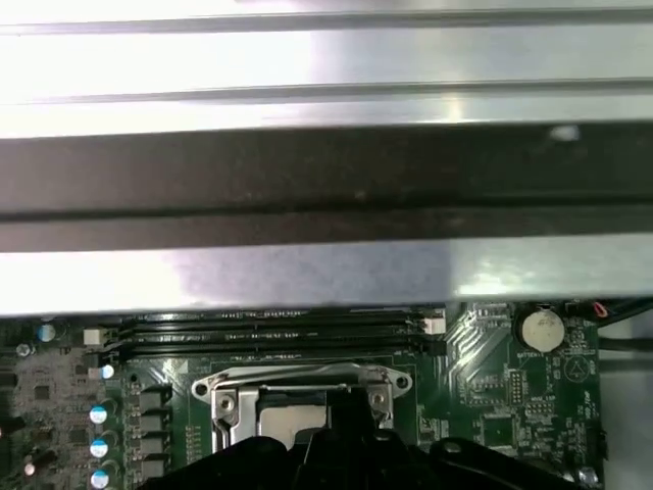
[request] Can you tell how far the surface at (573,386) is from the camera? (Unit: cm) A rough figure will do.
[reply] Maybe 19 cm.
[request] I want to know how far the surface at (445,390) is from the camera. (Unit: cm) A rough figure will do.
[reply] Looks like 19 cm.
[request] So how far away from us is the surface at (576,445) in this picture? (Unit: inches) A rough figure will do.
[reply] Roughly 8 in.
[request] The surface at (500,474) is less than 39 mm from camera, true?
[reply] no
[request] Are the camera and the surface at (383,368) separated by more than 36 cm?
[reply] no
